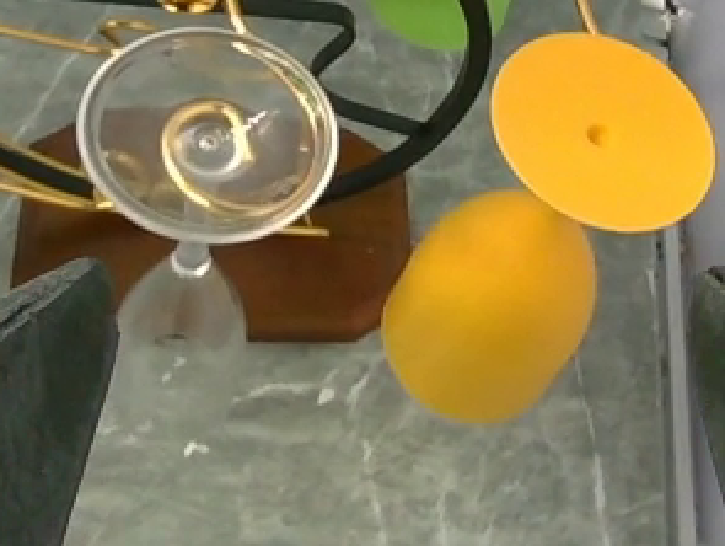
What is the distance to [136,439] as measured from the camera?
1.660 ft

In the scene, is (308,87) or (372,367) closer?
(308,87)

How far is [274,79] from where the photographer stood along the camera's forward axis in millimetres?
283

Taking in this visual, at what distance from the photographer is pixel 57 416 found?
0.133m

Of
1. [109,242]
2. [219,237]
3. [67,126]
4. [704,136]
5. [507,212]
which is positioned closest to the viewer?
[219,237]

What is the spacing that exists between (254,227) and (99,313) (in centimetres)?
11.1

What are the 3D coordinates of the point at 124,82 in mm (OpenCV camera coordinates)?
(-66, -53, 268)

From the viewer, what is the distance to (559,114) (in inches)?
11.81

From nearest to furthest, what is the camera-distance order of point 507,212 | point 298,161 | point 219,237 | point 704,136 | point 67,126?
point 219,237 < point 298,161 < point 704,136 < point 507,212 < point 67,126

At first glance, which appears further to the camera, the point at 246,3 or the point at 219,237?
the point at 246,3

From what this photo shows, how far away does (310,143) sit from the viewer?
0.275 metres

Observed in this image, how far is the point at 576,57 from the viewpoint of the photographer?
1.018 feet

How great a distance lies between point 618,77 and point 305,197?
0.120 m

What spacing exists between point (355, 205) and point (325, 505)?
0.553 feet

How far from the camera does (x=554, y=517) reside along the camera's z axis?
529 millimetres

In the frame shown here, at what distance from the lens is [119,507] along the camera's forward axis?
491 millimetres

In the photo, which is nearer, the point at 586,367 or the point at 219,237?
the point at 219,237

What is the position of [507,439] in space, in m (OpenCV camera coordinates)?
(0.081, 0.091, 0.542)

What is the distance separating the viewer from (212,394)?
0.522 meters

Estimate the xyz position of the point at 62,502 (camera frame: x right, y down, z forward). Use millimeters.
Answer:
(-40, 30, 136)

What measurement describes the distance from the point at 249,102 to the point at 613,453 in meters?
0.355

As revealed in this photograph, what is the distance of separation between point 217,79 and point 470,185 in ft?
1.137

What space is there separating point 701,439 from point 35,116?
0.439 m
